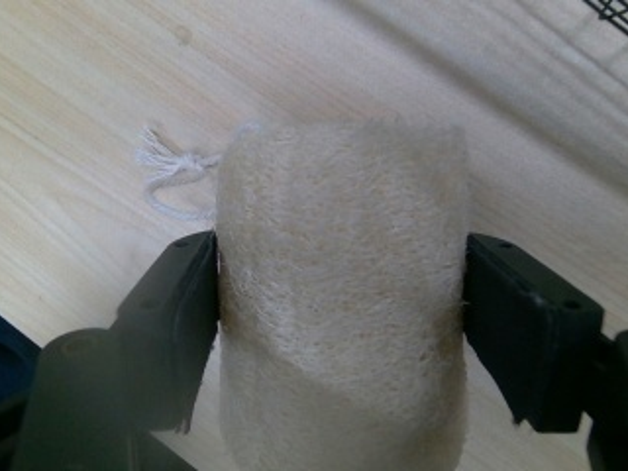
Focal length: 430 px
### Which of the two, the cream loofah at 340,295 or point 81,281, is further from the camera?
Point 81,281

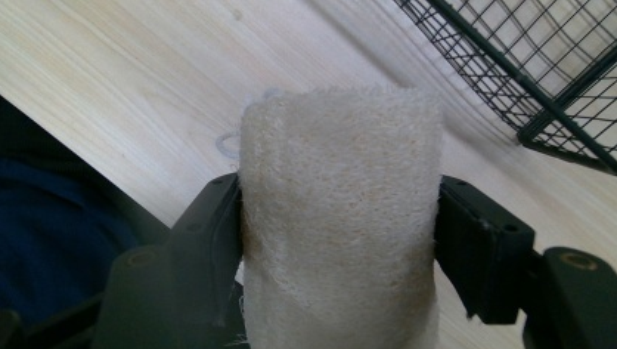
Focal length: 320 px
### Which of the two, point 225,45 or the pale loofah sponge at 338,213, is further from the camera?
Point 225,45

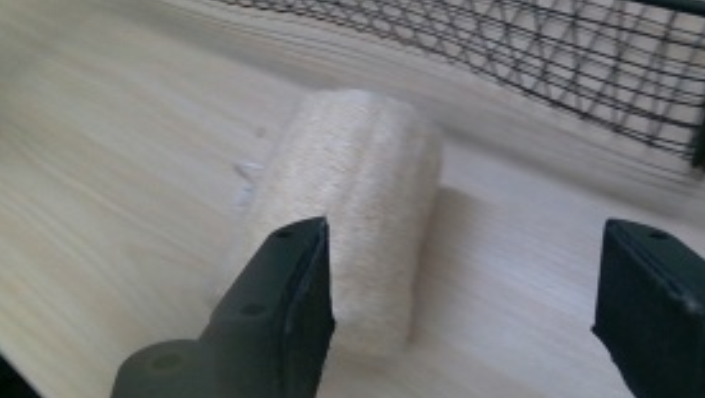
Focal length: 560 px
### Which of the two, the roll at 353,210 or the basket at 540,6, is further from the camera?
The basket

